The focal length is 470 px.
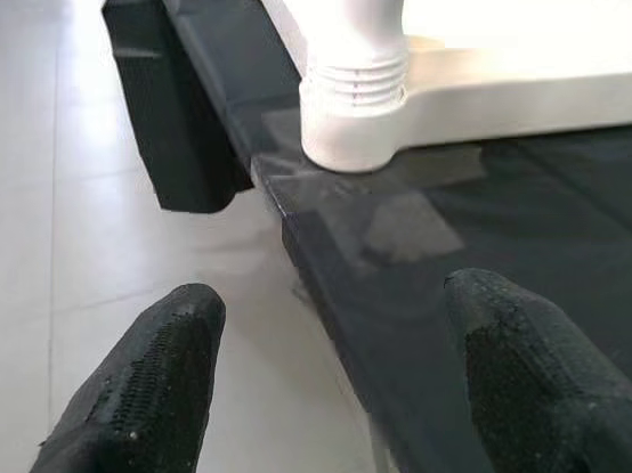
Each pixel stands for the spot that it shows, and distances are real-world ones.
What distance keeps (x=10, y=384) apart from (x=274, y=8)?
825 millimetres

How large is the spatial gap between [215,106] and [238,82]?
2.3cm

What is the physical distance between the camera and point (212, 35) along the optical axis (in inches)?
14.17

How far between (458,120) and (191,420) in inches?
8.50

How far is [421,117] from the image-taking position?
238mm

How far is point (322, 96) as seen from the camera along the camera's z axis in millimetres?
218

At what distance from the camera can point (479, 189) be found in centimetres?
23.8

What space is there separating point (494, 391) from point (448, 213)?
0.514 ft

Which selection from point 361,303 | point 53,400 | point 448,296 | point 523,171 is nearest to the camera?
point 448,296

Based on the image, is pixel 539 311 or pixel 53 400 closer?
pixel 539 311

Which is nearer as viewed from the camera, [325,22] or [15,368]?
[325,22]

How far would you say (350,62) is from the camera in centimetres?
20.3

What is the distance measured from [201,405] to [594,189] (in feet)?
0.78

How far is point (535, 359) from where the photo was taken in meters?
0.07

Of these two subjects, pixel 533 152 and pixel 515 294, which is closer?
pixel 515 294

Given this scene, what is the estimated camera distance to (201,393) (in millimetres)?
82

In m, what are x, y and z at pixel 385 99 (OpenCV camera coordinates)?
(0.032, -0.063, 0.215)

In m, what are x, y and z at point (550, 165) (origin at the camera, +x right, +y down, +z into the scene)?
(0.128, -0.038, 0.255)

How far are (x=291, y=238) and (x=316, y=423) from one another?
2.252ft

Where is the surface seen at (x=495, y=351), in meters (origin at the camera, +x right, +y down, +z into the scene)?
(0.029, 0.019, 0.075)

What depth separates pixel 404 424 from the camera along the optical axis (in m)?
0.15

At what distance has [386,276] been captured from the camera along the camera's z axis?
0.638ft

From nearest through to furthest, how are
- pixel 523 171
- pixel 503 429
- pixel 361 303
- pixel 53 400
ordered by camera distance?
pixel 503 429
pixel 361 303
pixel 523 171
pixel 53 400
